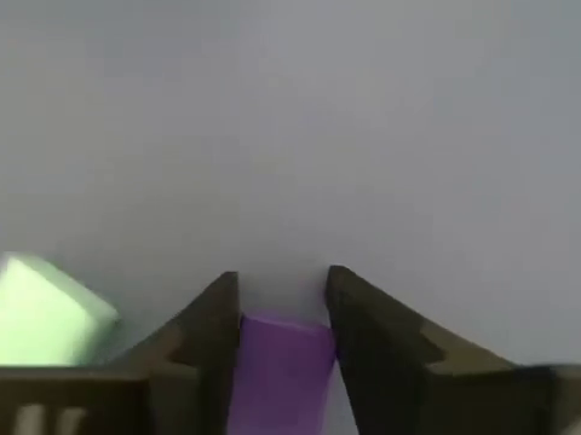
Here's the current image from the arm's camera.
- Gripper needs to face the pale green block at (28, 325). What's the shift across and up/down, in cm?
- Left: 6.4cm, down: 0.3cm
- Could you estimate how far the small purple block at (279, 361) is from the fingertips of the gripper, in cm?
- Around 2.0cm
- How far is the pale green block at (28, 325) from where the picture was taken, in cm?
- Around 9.7cm
